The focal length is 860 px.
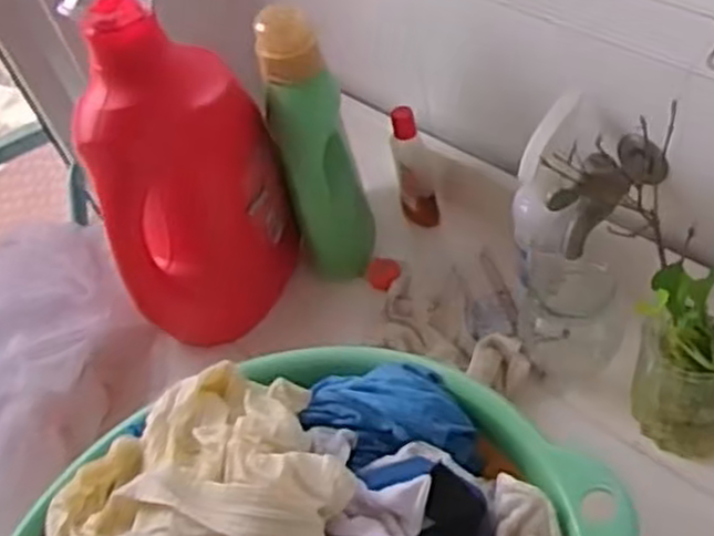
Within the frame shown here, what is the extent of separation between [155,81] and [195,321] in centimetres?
23.6

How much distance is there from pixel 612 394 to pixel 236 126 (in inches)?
15.58

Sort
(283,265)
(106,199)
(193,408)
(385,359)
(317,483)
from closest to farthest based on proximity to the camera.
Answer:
(317,483) < (193,408) < (385,359) < (106,199) < (283,265)

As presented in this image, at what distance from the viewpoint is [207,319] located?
852mm

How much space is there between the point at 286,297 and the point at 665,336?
39.0cm

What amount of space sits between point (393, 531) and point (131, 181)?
0.380m

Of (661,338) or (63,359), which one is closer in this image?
(661,338)

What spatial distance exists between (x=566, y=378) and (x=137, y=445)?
0.357m

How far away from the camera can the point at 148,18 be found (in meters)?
0.688

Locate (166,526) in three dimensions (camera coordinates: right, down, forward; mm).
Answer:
(-95, 134, 480)

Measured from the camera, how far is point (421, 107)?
915 mm

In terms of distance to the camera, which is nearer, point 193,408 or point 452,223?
point 193,408

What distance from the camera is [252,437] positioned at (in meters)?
0.512

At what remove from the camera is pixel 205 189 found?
76.2 centimetres

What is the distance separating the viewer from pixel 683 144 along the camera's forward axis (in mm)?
694

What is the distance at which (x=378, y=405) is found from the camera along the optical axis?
22.65 inches

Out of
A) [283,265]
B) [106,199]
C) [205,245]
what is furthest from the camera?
[283,265]

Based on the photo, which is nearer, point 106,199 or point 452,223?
point 106,199

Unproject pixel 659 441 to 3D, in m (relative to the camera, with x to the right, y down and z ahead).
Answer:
(0.245, 0.142, 0.675)

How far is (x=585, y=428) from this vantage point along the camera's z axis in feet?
2.275

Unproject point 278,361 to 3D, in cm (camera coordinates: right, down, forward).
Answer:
(-5.0, 6.3, 61.0)

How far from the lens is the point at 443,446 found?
1.811ft

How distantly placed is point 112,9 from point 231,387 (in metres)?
0.299
